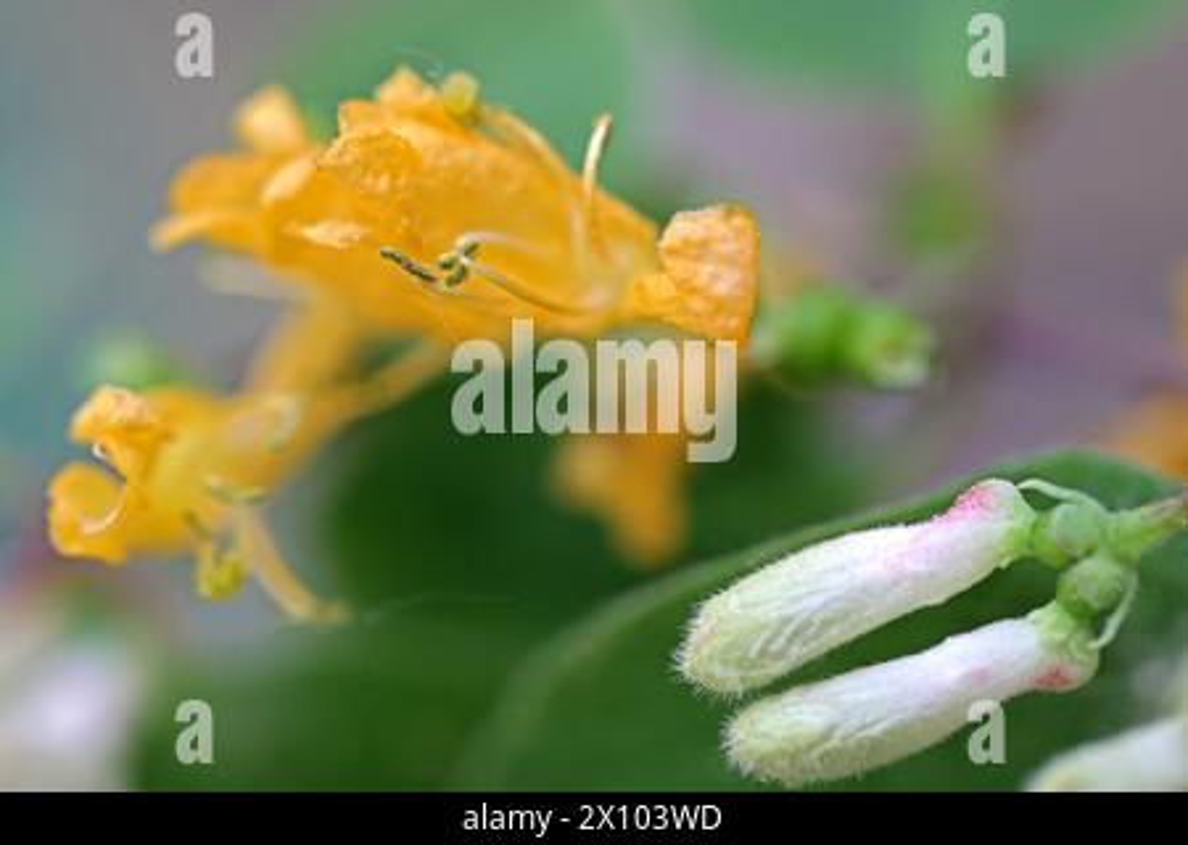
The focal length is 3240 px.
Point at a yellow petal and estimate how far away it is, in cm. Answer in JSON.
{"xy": [703, 275], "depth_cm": 11.0}
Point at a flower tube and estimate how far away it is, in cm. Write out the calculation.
Location: (906, 701)
Edges: (732, 759), (1089, 637)
Size in the image = √((1089 - 732)² + (759 - 637)²) = 377 px
Physical size ≈ 1.2 cm
Depth = focal length × physical size / size in the image = 3240 × 1.2 / 377 = 10.3 cm
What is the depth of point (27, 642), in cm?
15.6
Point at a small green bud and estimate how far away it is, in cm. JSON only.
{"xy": [843, 341], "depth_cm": 12.7}
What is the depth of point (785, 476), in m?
0.16
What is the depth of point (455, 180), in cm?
11.6
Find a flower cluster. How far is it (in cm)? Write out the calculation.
Location: (370, 275)
Edges: (54, 492), (735, 207)
Size in the image = √((735 - 54)² + (492 - 207)²) = 738 px
Physical size ≈ 2.7 cm
Depth = focal length × physical size / size in the image = 3240 × 2.7 / 738 = 11.9 cm
